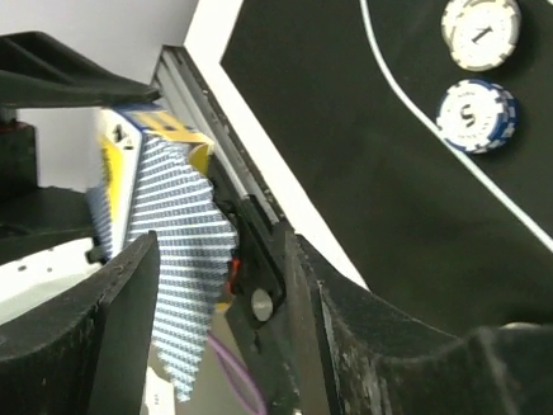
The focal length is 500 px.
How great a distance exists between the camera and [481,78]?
29.8cm

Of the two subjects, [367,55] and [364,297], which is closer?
[364,297]

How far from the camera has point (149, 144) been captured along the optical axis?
18.4 cm

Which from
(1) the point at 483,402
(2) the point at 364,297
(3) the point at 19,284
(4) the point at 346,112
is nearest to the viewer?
(1) the point at 483,402

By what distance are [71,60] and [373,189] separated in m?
0.230

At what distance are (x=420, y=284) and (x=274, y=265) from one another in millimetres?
165

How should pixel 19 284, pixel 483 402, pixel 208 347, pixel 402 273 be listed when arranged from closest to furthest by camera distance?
pixel 483 402 < pixel 402 273 < pixel 19 284 < pixel 208 347

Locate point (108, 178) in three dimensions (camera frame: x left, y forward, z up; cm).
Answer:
(7.6, 21.9, 1.3)

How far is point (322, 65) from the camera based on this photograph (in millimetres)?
410

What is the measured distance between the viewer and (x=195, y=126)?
59.5cm

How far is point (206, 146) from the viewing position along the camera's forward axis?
6.95 inches

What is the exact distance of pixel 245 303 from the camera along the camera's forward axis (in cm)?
50.9

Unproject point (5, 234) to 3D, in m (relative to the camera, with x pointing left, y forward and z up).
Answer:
(0.132, 0.234, -0.013)

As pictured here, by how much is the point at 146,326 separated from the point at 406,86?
27.5 centimetres

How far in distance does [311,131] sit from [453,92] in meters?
0.153

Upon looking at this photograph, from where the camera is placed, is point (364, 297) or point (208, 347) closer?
point (364, 297)

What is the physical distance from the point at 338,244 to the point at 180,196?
0.253 meters

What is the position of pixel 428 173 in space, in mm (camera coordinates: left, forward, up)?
(-99, 333, 23)

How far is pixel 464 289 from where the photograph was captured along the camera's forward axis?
0.317 metres

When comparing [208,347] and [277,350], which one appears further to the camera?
[208,347]

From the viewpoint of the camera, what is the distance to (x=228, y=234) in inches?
5.94

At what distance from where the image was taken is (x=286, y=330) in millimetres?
464

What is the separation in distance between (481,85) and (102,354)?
0.846 ft
